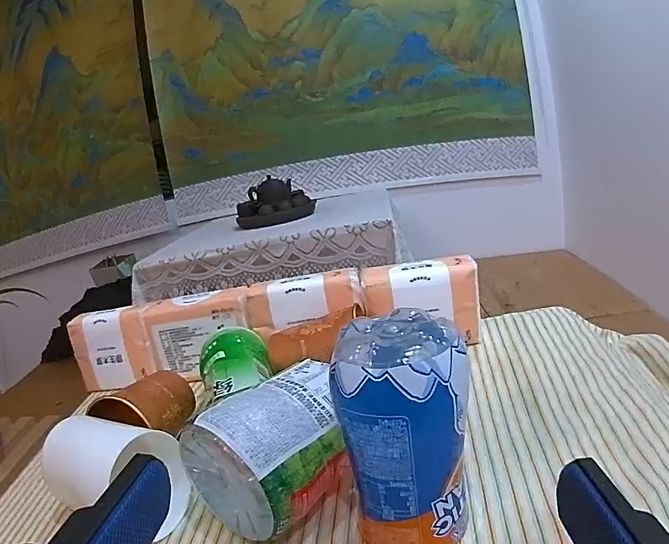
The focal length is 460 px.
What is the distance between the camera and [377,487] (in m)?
0.208

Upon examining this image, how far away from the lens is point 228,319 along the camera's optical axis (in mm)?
455

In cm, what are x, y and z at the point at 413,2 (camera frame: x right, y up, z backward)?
(28.7, 105.3, -156.8)

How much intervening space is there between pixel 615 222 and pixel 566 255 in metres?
0.413

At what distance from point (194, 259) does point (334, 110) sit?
2.866 feet

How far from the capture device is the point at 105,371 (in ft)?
1.577

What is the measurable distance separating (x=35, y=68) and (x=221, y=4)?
95.1 cm

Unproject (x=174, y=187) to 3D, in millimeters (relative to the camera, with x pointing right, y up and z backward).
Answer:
(-667, 363, -1846)

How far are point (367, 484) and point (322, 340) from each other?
191 mm

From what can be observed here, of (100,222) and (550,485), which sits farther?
(100,222)

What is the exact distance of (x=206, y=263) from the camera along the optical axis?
1.177 meters

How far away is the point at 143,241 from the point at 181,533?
181.5 centimetres

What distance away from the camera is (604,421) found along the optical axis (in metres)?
0.287

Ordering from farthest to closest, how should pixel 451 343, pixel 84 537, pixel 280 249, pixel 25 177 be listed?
1. pixel 25 177
2. pixel 280 249
3. pixel 451 343
4. pixel 84 537

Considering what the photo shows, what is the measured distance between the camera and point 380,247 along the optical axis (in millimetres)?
1115

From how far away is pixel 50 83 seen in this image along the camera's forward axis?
5.660ft

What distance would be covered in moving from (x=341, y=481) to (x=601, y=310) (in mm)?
1150

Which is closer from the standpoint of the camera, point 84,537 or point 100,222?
point 84,537

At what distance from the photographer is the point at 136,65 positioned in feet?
5.548

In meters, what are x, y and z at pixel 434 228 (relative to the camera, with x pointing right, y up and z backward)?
(0.392, 0.175, -1.808)

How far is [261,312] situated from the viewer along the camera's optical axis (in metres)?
0.453

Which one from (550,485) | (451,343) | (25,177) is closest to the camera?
(451,343)
